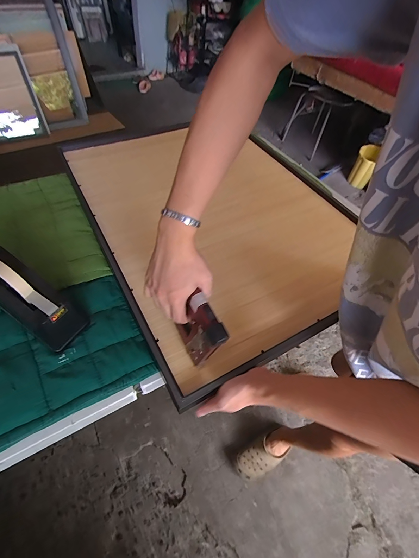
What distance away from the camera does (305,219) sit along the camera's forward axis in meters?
0.759

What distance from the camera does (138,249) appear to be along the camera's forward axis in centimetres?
64.9

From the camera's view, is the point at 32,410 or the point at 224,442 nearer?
the point at 32,410

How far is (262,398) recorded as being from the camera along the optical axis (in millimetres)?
399

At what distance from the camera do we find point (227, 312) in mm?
553

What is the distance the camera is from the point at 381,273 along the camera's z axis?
339 millimetres

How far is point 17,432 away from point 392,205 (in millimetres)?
557

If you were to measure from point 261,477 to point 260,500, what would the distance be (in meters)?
0.064

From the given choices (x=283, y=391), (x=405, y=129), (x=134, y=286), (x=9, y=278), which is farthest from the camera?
(x=134, y=286)

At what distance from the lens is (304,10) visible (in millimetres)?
241

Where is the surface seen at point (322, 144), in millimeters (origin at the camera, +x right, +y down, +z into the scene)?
(970, -1154, 2405)

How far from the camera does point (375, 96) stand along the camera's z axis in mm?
1821

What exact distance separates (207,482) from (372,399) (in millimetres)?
909

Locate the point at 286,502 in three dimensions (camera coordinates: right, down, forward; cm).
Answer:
(26.7, 77.2, 97.0)

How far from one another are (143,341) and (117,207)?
1.308ft

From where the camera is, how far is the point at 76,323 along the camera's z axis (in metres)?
0.517

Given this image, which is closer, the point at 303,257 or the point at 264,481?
the point at 303,257

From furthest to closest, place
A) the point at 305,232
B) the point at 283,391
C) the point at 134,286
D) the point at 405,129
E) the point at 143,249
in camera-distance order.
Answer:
the point at 305,232 > the point at 143,249 > the point at 134,286 > the point at 283,391 > the point at 405,129

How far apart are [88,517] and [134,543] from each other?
0.170 m

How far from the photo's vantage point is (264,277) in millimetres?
618

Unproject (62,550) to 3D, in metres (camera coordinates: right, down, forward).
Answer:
(-0.447, 0.827, 0.853)

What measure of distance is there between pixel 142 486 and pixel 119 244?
855mm
